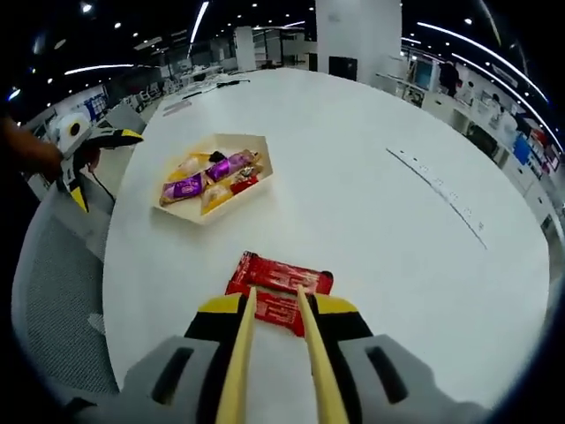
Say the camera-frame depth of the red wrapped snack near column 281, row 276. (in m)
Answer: 0.17 m
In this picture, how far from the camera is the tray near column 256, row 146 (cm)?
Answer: 32 cm
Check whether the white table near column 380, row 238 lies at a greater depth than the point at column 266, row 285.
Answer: yep
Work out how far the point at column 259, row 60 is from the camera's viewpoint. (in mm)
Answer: 4737 mm
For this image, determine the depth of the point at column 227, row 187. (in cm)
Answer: 25 cm
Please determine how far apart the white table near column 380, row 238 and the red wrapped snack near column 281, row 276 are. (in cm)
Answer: 13 cm
